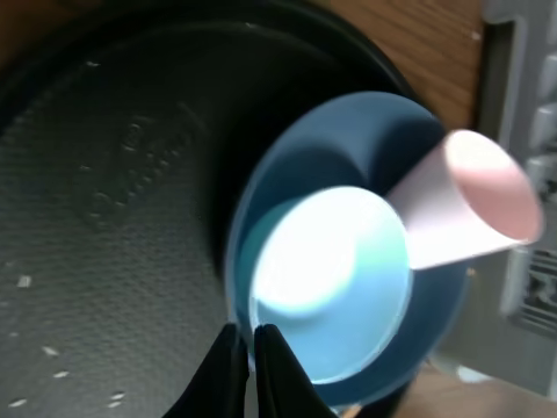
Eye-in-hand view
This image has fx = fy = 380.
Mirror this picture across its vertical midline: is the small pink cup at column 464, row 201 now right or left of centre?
left

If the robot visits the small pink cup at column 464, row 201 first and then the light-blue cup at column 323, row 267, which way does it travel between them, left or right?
left

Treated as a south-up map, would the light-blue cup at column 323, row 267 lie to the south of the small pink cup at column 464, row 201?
no

